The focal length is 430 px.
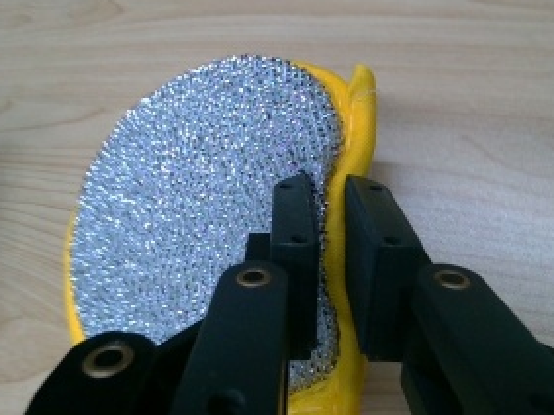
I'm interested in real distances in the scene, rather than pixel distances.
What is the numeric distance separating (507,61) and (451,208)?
0.058m

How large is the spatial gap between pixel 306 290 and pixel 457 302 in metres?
0.026

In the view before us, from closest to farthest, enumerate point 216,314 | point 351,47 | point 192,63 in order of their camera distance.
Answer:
1. point 216,314
2. point 351,47
3. point 192,63

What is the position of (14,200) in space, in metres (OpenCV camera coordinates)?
(-0.119, -0.003, 0.196)

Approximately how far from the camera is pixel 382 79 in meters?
0.158

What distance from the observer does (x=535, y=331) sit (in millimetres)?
113

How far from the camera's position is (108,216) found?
0.131 m

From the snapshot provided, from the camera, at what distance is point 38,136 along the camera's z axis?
208mm

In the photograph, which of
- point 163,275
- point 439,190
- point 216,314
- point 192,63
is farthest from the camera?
point 192,63

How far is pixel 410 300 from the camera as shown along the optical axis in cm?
7.9

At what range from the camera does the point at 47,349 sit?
162 millimetres

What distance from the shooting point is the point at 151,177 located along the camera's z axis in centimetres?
13.3

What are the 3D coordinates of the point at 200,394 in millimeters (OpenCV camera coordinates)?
(-9, 22, 51)

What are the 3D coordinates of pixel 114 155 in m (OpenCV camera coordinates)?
(-0.055, -0.018, 0.145)

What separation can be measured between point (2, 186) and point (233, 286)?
18.1cm

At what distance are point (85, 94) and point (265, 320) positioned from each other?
0.187 meters

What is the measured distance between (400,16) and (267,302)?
5.64 inches

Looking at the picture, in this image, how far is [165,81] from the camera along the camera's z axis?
19.4 cm

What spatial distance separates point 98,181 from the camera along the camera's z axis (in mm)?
141

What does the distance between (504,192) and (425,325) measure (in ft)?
0.258

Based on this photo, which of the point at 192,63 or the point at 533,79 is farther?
the point at 192,63

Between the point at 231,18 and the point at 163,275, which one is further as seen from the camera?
the point at 231,18
